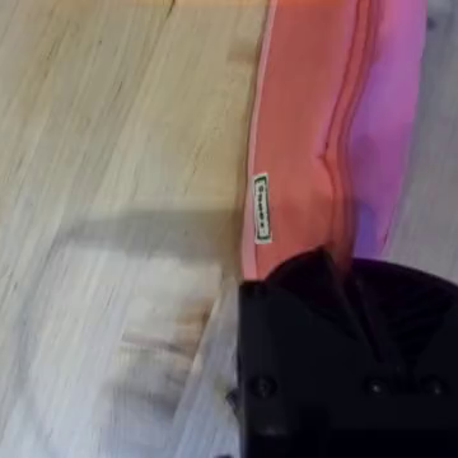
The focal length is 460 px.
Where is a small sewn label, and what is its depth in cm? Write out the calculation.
Pixel: (261, 178)
Edge pixels: (259, 173), (263, 243)
Size in the image = sqrt((263 - 259)^2 + (243 - 173)^2) = 70 px
Real size: about 3.7 cm
Depth = focal length * real size / size in the image = 460 * 3.7 / 70 = 24.3 cm
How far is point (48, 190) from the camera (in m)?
0.285
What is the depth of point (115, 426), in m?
0.274
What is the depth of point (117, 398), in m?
0.276
